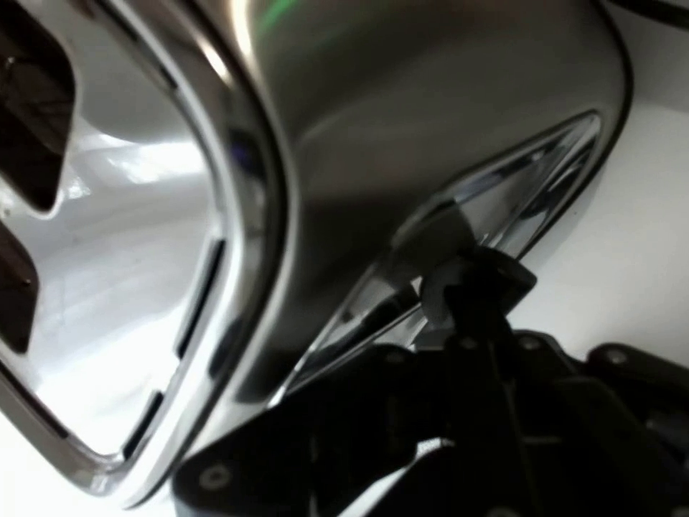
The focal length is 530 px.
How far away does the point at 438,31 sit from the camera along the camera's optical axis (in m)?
0.105

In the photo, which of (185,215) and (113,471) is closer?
(185,215)

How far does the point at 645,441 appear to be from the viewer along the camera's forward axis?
0.276ft

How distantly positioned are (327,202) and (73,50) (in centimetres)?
4.9

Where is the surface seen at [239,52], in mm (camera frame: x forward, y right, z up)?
(73, -14, 28)

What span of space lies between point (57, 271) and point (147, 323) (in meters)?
0.027

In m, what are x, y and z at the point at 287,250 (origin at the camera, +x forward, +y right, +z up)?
(0.080, -0.009, 0.001)

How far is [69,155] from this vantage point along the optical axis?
9.8cm

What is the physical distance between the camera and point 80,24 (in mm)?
85

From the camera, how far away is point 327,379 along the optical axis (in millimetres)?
112

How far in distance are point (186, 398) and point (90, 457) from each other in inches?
2.11

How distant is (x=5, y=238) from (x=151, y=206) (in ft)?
0.328

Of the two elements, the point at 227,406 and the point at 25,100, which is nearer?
the point at 227,406

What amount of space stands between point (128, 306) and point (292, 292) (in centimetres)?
4.0

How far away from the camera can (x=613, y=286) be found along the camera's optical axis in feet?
0.745

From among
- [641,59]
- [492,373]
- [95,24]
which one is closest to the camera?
[95,24]

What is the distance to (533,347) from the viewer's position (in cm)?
12.3

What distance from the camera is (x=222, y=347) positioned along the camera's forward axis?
0.093m

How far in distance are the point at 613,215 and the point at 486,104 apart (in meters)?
0.137

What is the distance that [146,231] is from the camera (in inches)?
3.70

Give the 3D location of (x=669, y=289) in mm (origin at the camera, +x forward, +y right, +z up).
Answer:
(214, 137, -13)

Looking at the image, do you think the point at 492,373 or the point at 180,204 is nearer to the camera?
the point at 180,204

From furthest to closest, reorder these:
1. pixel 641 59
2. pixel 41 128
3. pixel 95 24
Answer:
pixel 641 59 → pixel 41 128 → pixel 95 24
